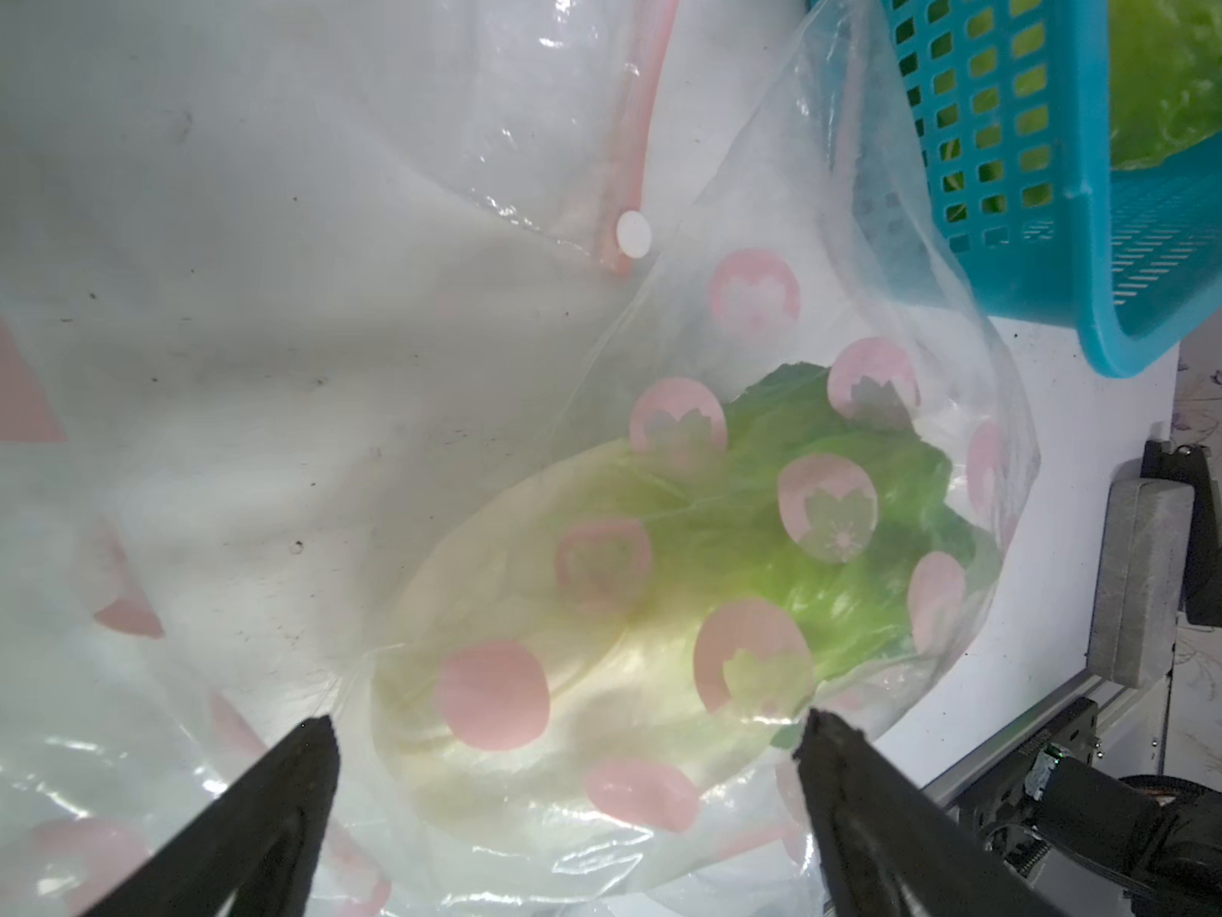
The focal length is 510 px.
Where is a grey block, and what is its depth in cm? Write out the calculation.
Position in the image: (1138, 579)
Edges: (1124, 688), (1154, 478)
Size in the image = √((1154 − 1124)² + (688 − 478)²) = 212 px
Real size ≈ 16.9 cm
Distance = focal length × real size / size in the image = 510 × 16.9 / 212 = 40.7 cm
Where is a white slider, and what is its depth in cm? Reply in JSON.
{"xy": [635, 234], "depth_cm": 19.0}
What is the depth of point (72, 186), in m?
0.124
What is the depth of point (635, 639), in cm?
11.1
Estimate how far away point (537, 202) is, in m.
0.174
